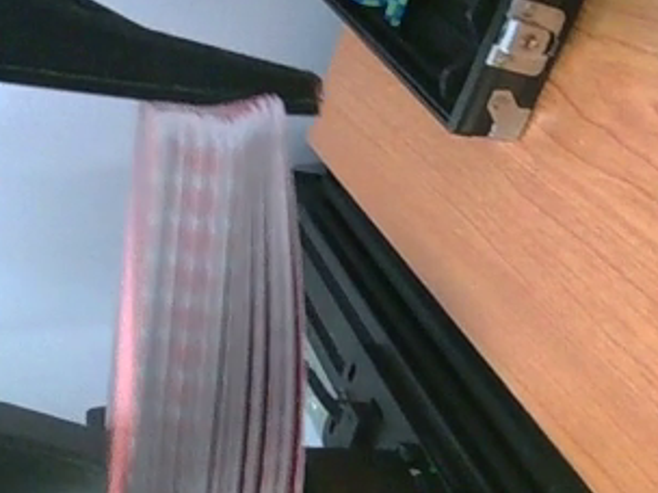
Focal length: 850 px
### I want to know how far point (317, 139) is from the camera. I need it in inches. Roughly is fine.
Roughly 22 in.

### Give me the range from the camera to point (524, 70). I need it in inches. Roughly is fine.
Roughly 13 in.

### Is point (169, 429) less than 4.7 in out from the lens? (Y/N)
Y.

